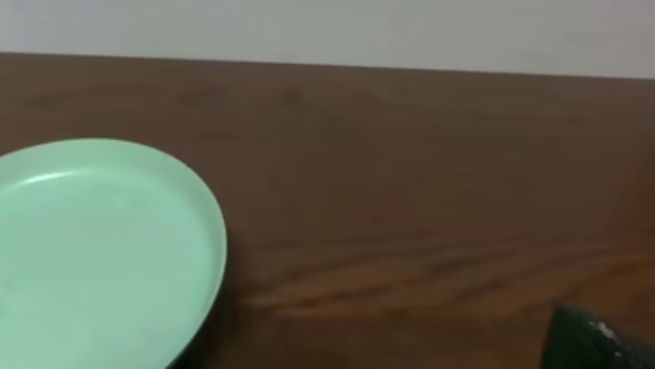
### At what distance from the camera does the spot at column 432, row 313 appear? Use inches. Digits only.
13.5

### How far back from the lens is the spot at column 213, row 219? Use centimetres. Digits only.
30.1

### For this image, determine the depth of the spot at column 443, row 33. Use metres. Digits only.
0.626

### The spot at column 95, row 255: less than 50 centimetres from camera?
Yes.

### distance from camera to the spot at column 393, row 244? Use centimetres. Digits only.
38.8

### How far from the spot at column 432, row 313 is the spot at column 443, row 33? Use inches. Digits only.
14.5

